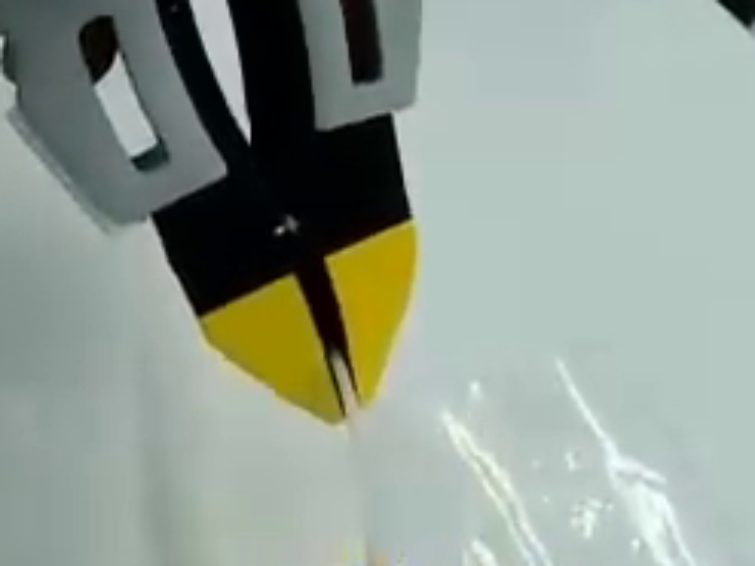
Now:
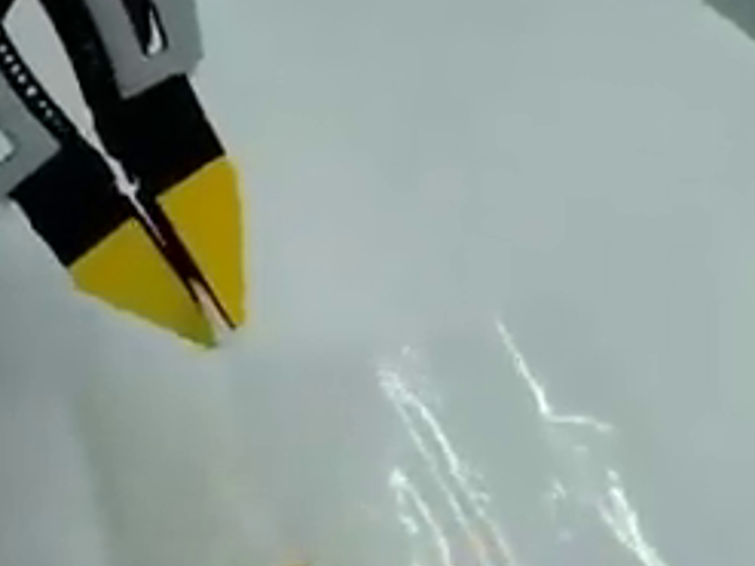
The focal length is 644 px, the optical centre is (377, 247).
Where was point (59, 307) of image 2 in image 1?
[136, 286]
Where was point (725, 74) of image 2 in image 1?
out of view
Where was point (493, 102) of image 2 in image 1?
[588, 141]
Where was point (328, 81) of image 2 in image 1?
[432, 88]
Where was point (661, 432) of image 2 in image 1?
[711, 510]
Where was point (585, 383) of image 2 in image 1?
[650, 451]
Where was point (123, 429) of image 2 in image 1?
[193, 434]
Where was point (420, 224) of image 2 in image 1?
[512, 259]
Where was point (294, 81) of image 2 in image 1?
hidden
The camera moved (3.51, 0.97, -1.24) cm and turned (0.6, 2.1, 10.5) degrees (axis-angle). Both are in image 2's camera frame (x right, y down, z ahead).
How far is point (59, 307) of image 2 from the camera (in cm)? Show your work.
Match in image 1: (136, 286)
Lens distortion: too large to triangulate
Estimated depth: about 24.1 cm
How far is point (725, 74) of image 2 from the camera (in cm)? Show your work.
Match in image 1: out of view, so can't triangulate
Estimated depth: about 74.5 cm
